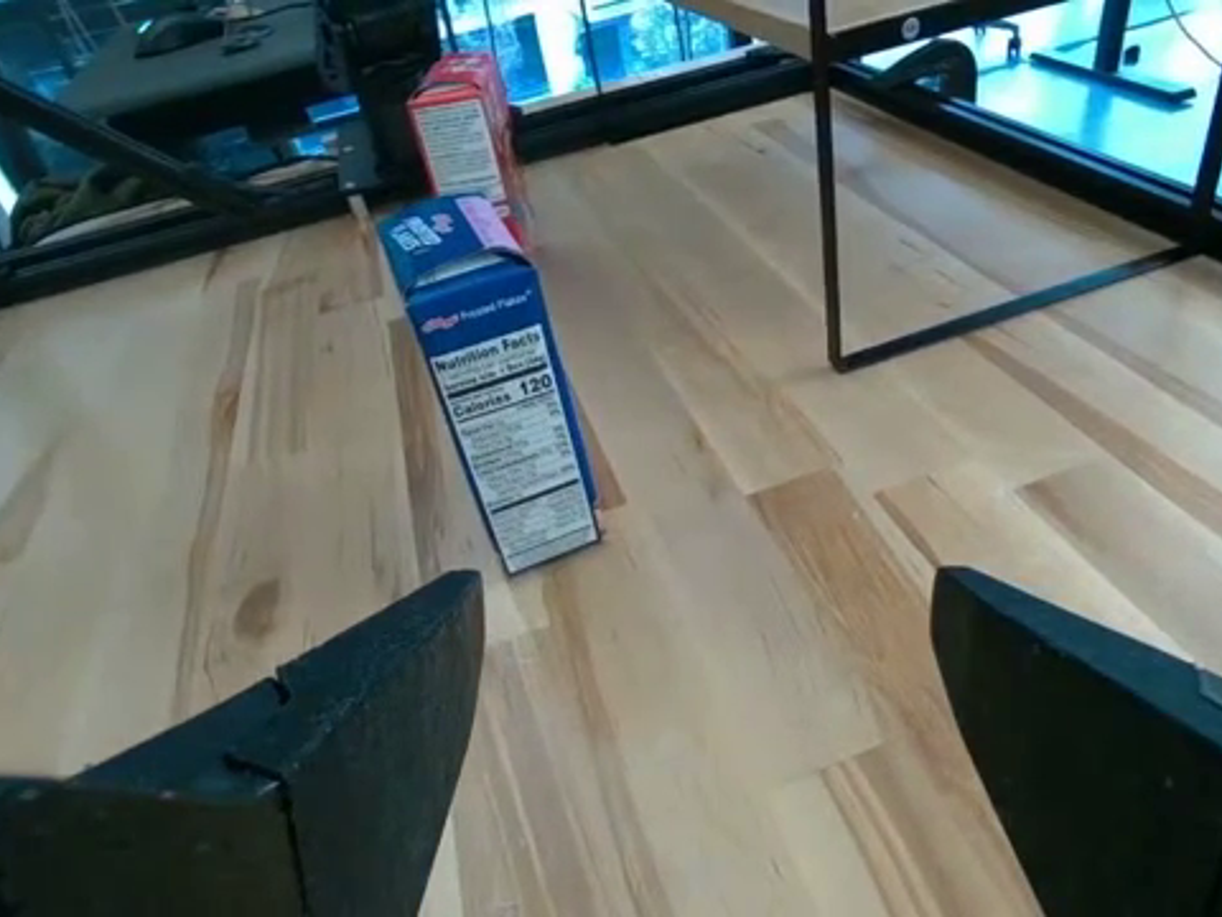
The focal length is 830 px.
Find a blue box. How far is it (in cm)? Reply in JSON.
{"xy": [467, 278], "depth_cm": 24.8}
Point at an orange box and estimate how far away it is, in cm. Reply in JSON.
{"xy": [456, 103], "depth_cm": 43.4}
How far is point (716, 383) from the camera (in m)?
0.400
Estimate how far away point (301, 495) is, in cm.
38.5
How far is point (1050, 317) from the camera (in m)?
0.397
